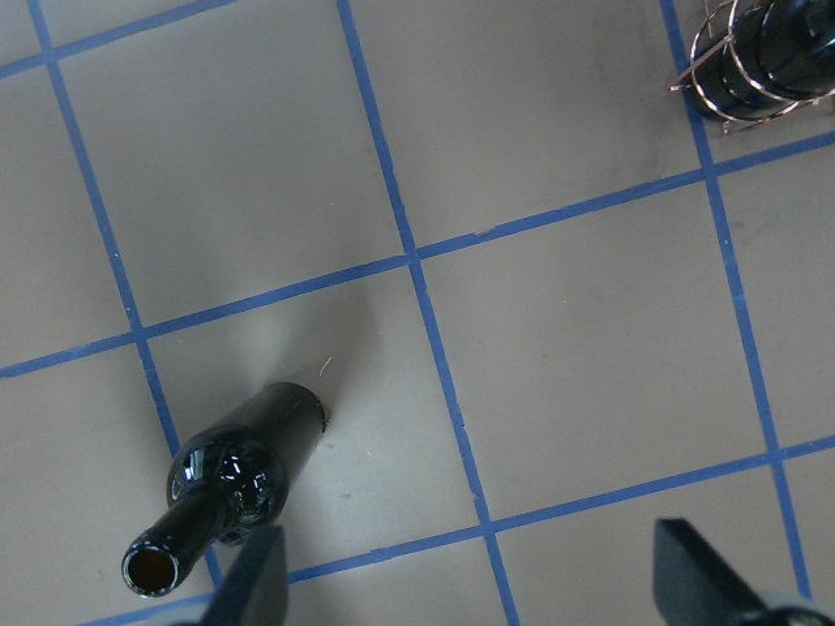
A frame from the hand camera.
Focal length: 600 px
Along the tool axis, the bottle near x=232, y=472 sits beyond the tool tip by 179 millimeters.
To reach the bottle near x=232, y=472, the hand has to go left.
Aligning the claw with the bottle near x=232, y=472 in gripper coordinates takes 119 millimeters to the left and 49 millimeters down.
